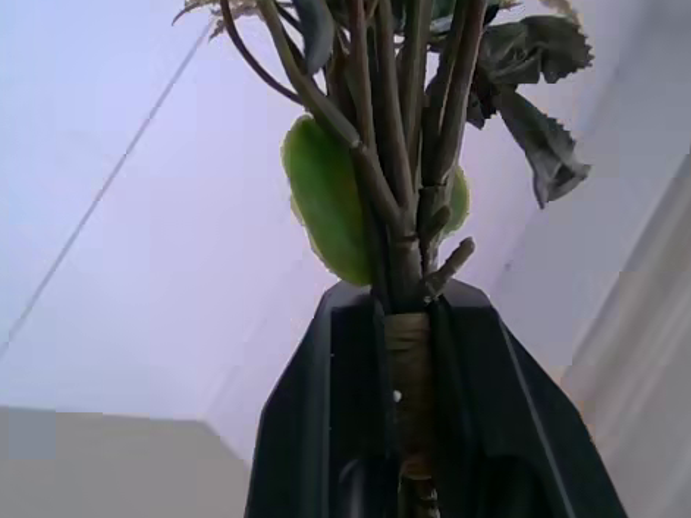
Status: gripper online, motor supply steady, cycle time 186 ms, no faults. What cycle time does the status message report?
The reported cycle time is 186 ms.

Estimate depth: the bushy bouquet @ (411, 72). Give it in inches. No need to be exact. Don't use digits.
four inches

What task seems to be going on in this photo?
A dark gripper seems to be holding up a bunch of plant stems by its wrapped lower part.

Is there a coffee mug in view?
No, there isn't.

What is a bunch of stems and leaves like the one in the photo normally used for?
Decoration

